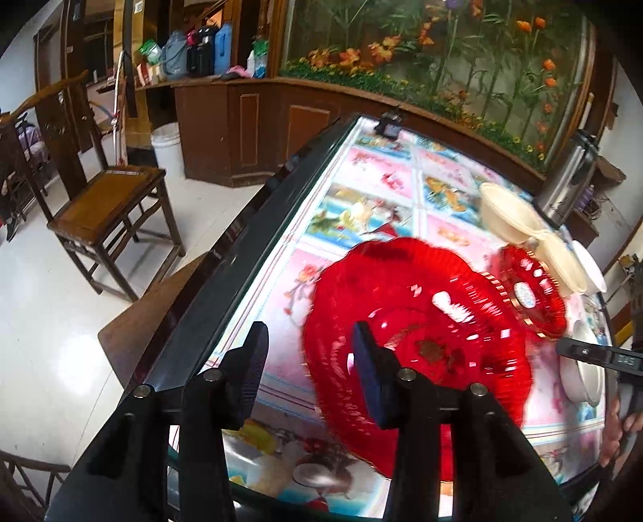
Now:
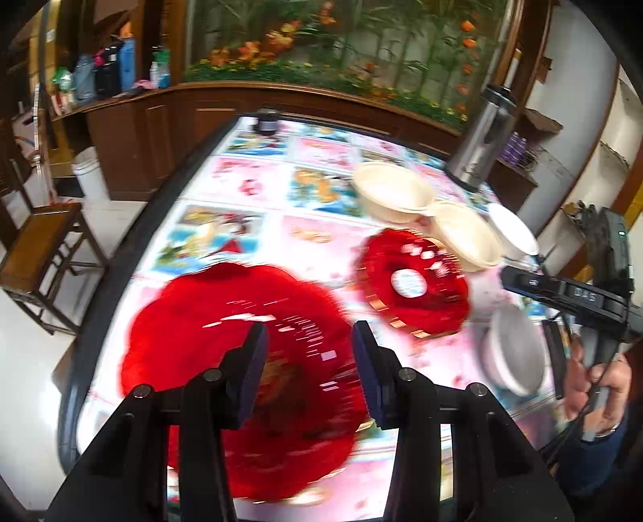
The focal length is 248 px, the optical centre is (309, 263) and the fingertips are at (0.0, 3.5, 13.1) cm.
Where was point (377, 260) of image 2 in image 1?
[507, 270]
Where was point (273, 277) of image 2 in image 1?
[454, 262]
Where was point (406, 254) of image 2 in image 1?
[523, 270]
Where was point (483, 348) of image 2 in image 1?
[561, 365]
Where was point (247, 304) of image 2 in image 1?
[431, 282]
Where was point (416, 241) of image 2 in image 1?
[530, 260]
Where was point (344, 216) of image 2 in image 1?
[473, 226]
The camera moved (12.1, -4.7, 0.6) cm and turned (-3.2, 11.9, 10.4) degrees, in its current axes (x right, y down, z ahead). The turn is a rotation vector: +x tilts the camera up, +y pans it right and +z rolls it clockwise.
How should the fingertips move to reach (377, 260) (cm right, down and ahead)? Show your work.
Match in image 1: (507, 270)
Lens distortion: too large to triangulate
Depth by eye ≈ 29.9 cm
Right of the camera ≈ 8.4 cm
Down from the camera ≈ -0.4 cm
From the fingertips = (right, down, depth) - fingertips = (8.4, -0.4, 29.9) - (0.0, 3.5, 13.1) = (8.4, -3.9, 16.8) cm
Would the fingertips close on that exact spot? no
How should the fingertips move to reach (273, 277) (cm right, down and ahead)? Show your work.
Match in image 1: (454, 262)
Lens distortion: too large to triangulate
Depth by eye ≈ 23.1 cm
Right of the camera = (x - centre x) · depth / focal length = (273 - 309) · 23.1 / 248 = -3.4 cm
Down from the camera = (y - centre y) · depth / focal length = (277 - 263) · 23.1 / 248 = 1.3 cm
From the fingertips = (right, down, depth) - fingertips = (-3.4, 1.3, 23.1) - (0.0, 3.5, 13.1) = (-3.4, -2.2, 10.0) cm
Would the fingertips close on that exact spot? no
